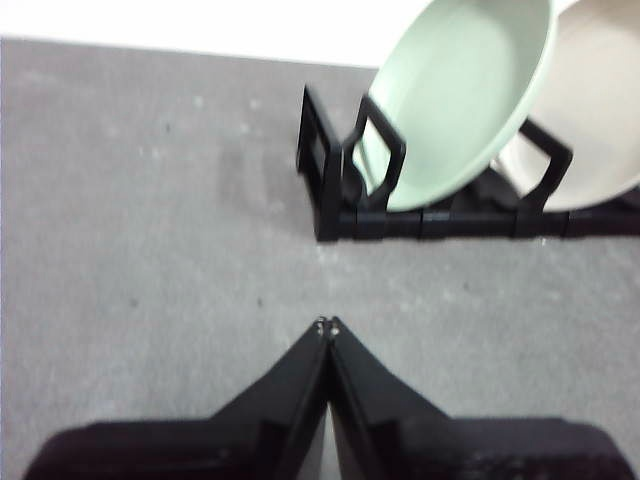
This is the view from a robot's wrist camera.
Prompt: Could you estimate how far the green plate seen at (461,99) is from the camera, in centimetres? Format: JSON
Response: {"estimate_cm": 35.3}

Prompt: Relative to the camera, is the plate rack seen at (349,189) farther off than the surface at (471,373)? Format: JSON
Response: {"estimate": true}

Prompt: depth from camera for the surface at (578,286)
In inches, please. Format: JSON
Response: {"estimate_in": 13.2}

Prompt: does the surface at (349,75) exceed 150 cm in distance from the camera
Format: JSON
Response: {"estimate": false}

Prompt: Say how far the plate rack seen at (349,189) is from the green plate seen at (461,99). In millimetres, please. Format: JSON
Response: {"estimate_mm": 110}

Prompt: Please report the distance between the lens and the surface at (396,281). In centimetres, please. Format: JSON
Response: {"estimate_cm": 31.5}

